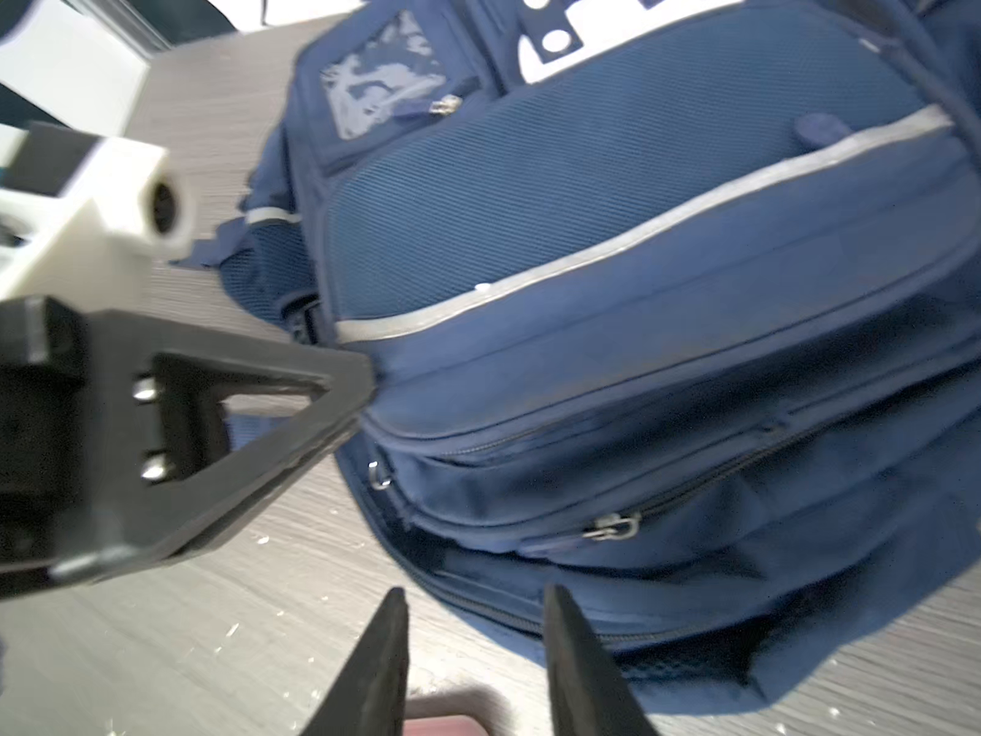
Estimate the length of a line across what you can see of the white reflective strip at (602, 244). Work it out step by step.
Physical size: about 22.7 cm
Opposite edges: (338, 341), (949, 118)
Size in pixels = sqrt((949 - 338)^2 + (341 - 118)^2) = 650 px
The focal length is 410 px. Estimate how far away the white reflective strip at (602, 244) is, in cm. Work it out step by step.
Distance = focal length * physical size / size in pixels = 410 * 22.7 / 650 = 14.3 cm
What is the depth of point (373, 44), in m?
0.28
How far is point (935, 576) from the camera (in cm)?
13.9
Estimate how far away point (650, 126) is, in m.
0.17
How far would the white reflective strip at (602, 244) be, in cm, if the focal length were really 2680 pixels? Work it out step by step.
Distance = focal length * physical size / size in pixels = 2680 * 22.7 / 650 = 93.6 cm
